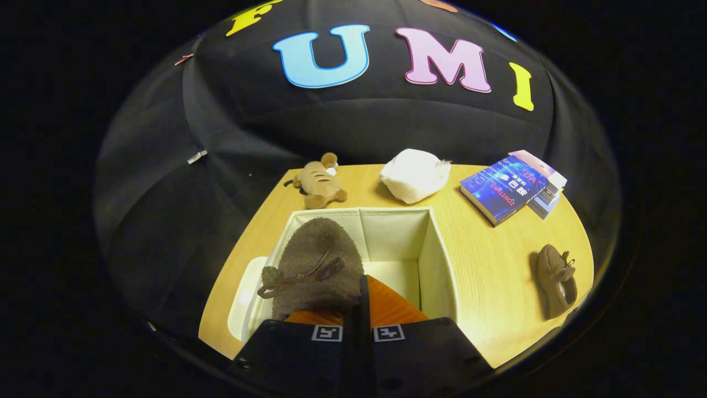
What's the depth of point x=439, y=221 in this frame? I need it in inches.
15.5
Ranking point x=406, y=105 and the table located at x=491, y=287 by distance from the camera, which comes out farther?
point x=406, y=105
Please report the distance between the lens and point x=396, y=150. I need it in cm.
62.5
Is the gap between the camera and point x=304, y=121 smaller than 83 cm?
yes
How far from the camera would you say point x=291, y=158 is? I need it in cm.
70.5
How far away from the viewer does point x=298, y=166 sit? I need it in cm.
72.9
